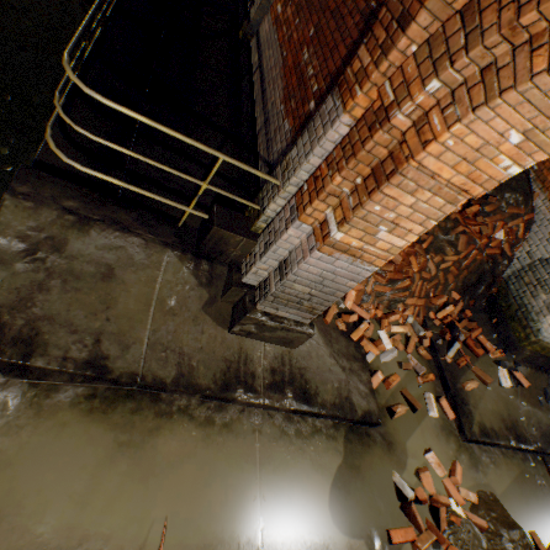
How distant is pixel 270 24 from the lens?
6467 millimetres

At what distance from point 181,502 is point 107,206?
271 centimetres

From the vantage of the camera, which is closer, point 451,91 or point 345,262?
point 451,91

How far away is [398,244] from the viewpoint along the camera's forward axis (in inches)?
133

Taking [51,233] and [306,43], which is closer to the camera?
[51,233]

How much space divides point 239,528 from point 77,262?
8.80 ft

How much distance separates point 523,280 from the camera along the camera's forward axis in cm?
700

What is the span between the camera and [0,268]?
10.5ft

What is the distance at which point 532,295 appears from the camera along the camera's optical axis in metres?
6.81

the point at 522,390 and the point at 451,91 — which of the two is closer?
the point at 451,91

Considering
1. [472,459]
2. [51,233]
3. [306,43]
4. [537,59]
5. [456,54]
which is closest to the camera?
[537,59]

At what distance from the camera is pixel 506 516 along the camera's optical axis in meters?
5.05

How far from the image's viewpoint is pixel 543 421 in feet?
22.7

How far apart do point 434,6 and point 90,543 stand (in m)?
4.23

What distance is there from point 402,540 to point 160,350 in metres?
3.10

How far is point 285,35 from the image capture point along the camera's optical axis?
563 cm

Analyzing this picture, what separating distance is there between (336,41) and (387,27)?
58.0 inches

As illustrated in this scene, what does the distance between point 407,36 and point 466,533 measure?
5.03 metres

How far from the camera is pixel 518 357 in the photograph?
6.86 metres

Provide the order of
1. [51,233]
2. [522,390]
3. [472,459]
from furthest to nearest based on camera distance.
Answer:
1. [522,390]
2. [472,459]
3. [51,233]

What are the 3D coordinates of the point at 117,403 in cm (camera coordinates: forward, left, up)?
(337, 134, -109)

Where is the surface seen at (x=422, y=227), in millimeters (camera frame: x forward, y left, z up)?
(3238, -1199, 395)

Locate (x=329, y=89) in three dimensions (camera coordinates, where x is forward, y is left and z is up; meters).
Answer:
(3.92, -0.55, 1.88)
